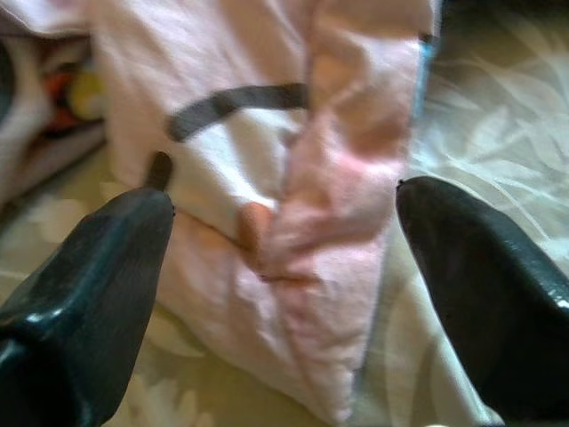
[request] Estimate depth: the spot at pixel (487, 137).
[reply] ~181 mm
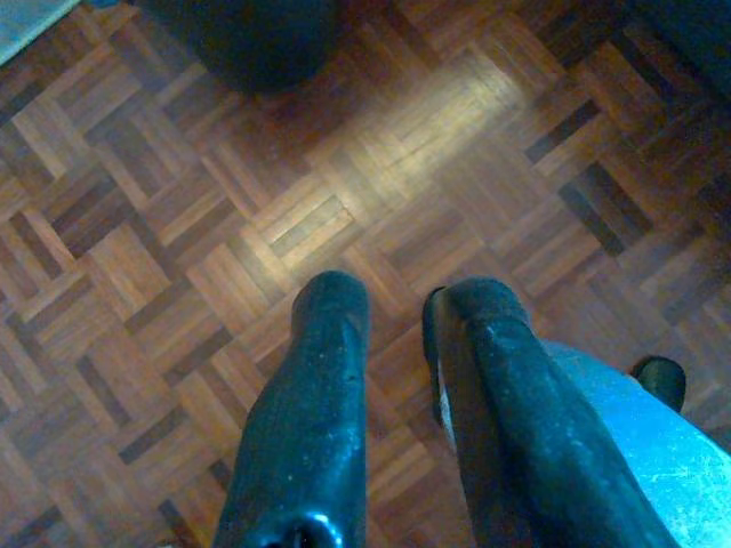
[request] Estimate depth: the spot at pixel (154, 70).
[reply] ~691 mm
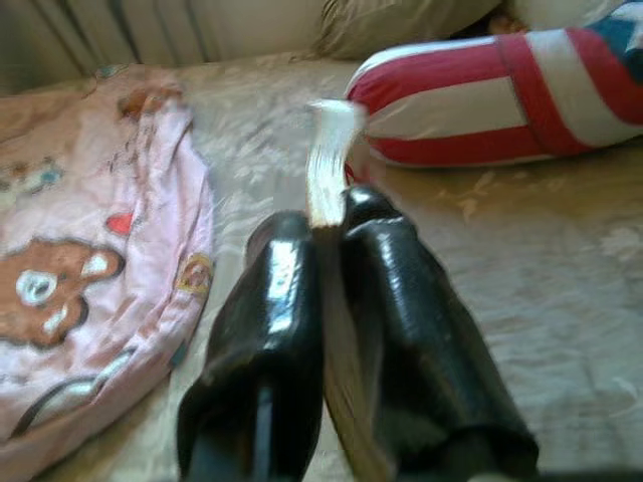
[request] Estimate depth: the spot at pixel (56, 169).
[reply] ~807 mm
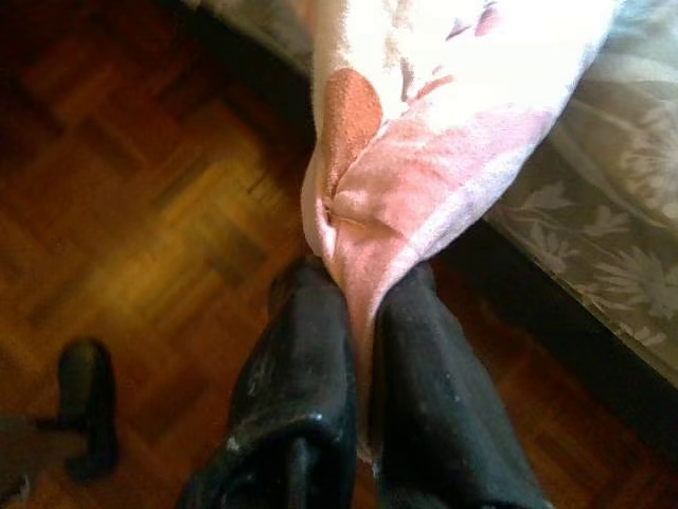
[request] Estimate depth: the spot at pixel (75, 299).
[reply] ~679 mm
